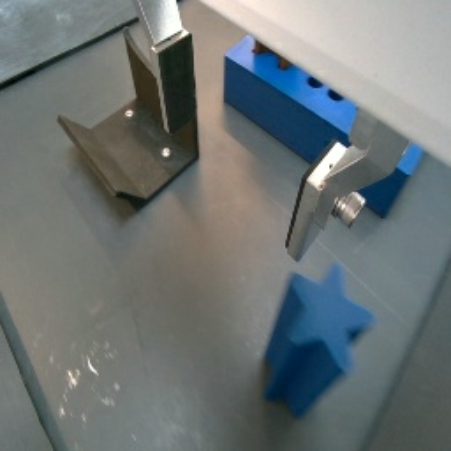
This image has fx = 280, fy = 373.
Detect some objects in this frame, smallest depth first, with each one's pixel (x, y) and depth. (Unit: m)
- blue star-shaped block: [309, 347], 0.137 m
- blue block with holes: [293, 106], 0.301 m
- black metal bracket: [138, 150], 0.322 m

